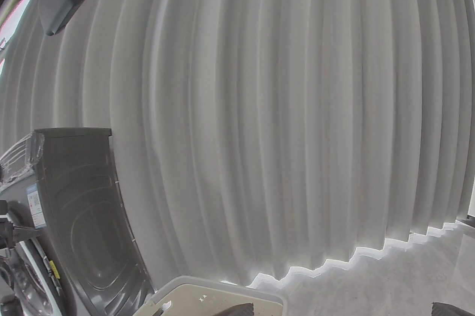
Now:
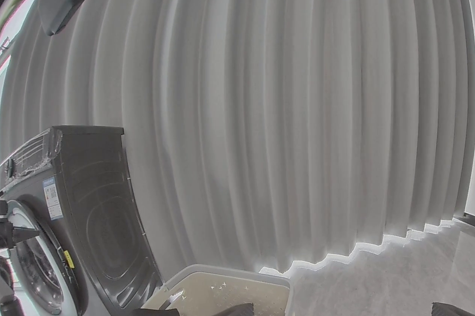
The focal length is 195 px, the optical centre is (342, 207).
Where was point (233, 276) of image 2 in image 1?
[223, 290]
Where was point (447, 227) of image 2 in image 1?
[450, 230]
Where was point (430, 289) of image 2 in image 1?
[434, 298]
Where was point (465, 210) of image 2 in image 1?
[469, 212]
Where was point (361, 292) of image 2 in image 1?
[362, 301]
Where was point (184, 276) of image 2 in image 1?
[172, 288]
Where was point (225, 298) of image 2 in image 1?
[215, 311]
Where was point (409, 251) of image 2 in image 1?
[412, 256]
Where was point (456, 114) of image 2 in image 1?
[460, 113]
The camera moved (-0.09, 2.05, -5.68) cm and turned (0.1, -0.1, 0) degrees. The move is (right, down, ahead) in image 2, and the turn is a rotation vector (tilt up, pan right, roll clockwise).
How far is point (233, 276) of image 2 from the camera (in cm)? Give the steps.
Same point in image 1: (223, 290)
Lens distortion: too large to triangulate
Depth by eye ≈ 50.6 cm
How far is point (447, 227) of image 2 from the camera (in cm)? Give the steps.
Same point in image 1: (450, 230)
Lens distortion: too large to triangulate
Depth by eye ≈ 156.4 cm
